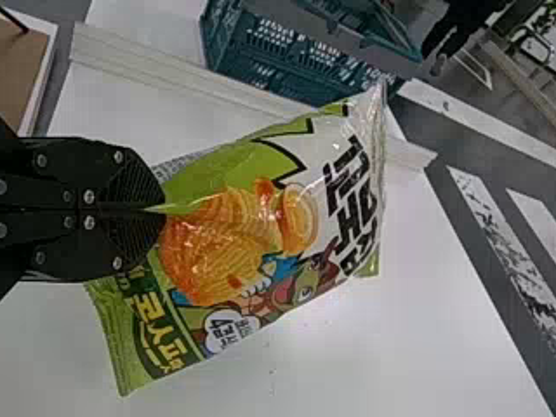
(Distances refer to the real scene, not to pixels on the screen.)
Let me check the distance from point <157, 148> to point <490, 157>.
369.5 centimeters
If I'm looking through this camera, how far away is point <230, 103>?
53.0 centimeters
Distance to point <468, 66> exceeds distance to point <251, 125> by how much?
496.1 centimeters
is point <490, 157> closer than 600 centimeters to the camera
Yes
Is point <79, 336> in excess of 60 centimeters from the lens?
No
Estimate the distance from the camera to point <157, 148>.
42.5 centimeters
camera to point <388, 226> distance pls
54.7 centimeters
